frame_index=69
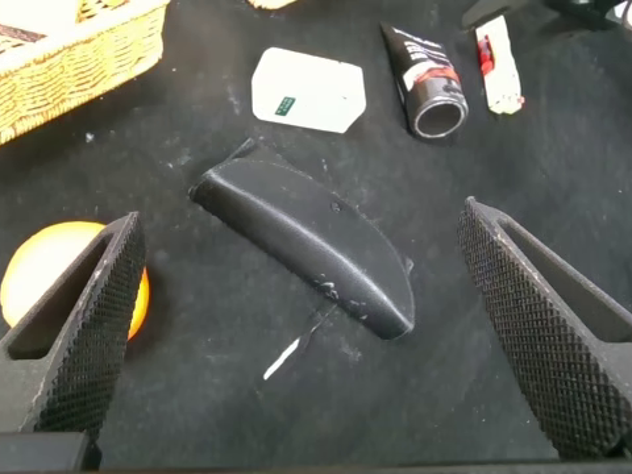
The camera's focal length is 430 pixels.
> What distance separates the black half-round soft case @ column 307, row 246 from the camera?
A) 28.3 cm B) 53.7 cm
A
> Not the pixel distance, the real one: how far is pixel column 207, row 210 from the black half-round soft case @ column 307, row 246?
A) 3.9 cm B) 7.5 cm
B
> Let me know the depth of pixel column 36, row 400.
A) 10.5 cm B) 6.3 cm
B
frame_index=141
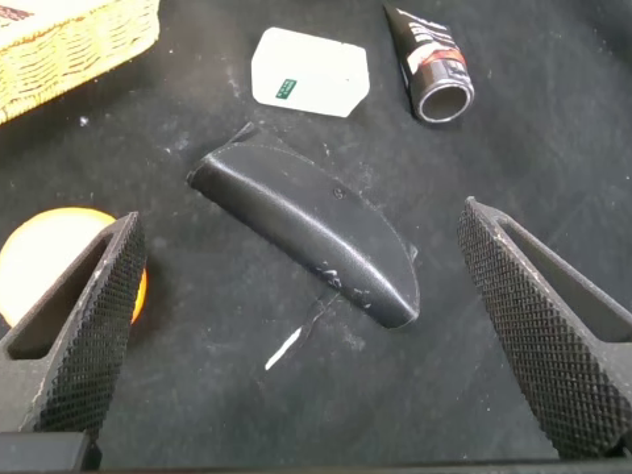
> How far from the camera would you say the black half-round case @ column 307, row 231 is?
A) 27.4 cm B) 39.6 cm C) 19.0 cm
A
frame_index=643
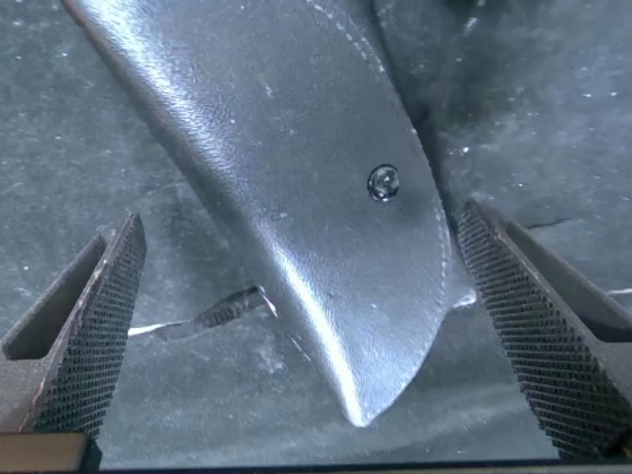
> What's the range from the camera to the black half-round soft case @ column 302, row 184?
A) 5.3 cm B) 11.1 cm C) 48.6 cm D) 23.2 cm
B
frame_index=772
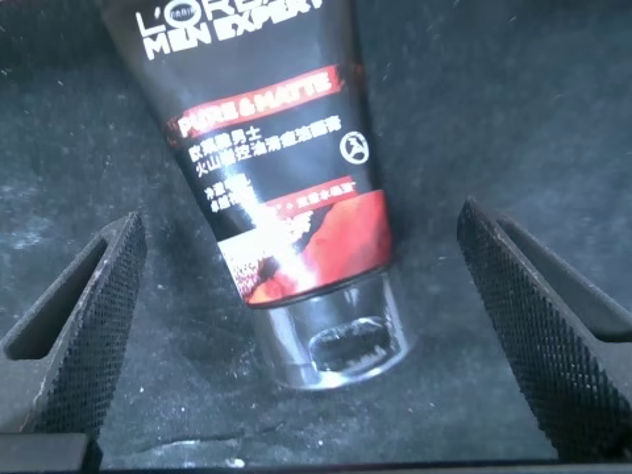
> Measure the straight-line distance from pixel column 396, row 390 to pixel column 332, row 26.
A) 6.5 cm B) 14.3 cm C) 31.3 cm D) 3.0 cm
B
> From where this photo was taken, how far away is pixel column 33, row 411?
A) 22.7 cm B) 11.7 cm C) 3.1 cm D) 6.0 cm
D
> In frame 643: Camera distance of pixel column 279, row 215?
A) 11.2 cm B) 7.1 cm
A
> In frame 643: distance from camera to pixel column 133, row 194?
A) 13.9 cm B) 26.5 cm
A
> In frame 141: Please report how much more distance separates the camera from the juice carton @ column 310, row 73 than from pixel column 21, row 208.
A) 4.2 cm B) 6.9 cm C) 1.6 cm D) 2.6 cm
B
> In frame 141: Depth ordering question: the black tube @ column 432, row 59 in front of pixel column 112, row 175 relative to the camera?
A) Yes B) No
B
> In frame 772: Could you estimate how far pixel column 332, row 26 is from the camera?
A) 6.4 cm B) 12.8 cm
B
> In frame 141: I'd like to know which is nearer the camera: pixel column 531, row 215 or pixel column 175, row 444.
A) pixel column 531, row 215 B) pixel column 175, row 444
B
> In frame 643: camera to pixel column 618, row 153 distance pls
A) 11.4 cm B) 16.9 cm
B
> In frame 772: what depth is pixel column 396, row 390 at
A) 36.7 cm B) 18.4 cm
B
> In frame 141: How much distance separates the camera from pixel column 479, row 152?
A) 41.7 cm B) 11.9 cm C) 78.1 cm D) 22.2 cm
A
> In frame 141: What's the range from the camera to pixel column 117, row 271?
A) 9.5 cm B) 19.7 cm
A
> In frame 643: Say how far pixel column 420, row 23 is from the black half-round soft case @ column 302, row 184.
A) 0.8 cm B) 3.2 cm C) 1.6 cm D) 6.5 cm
D
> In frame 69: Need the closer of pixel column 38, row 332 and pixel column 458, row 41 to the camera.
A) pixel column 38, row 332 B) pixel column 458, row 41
A
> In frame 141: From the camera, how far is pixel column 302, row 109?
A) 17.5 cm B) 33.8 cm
B
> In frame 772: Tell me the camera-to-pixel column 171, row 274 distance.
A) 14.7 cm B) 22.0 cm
A
